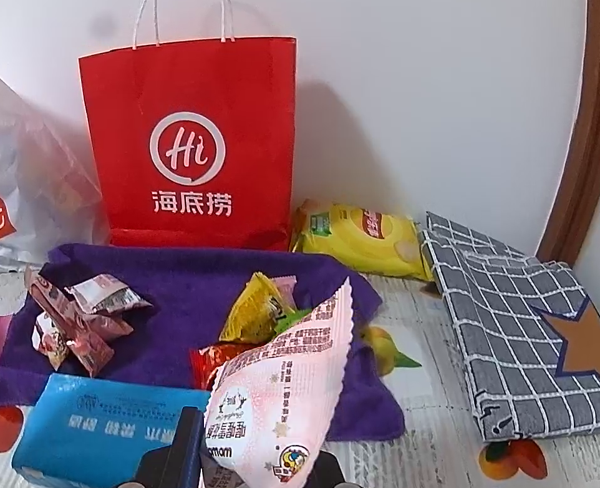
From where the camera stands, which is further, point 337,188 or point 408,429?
point 337,188

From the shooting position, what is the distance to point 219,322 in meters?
0.383

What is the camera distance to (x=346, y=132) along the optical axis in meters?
0.520

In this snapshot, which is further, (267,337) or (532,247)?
(532,247)

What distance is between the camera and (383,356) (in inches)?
14.51

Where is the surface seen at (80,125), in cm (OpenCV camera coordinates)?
(-30.9, -19.2, 48.3)

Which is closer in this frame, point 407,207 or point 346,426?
point 346,426

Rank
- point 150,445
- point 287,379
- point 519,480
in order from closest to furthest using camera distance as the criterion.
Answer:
point 287,379 → point 150,445 → point 519,480

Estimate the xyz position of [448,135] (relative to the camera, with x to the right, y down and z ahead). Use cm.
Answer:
(22.0, -16.5, 52.2)

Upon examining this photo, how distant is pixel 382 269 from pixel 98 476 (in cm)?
39.4

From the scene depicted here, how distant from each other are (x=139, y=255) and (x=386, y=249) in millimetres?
307

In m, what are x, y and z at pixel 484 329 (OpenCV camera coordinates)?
(0.201, 0.081, 0.373)

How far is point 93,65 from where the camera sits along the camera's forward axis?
0.336 metres

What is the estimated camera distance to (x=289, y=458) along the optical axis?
0.071 metres

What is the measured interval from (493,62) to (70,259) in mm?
628

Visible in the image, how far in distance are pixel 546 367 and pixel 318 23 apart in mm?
487

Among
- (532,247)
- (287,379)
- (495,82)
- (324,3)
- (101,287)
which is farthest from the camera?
(532,247)

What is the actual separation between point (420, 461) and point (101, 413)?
0.253m

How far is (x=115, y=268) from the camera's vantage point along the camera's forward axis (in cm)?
43.3

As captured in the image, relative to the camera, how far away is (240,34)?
449mm

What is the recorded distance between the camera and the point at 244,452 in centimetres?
7.9

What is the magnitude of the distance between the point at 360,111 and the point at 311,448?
499 mm

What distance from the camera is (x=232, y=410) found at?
0.091 meters
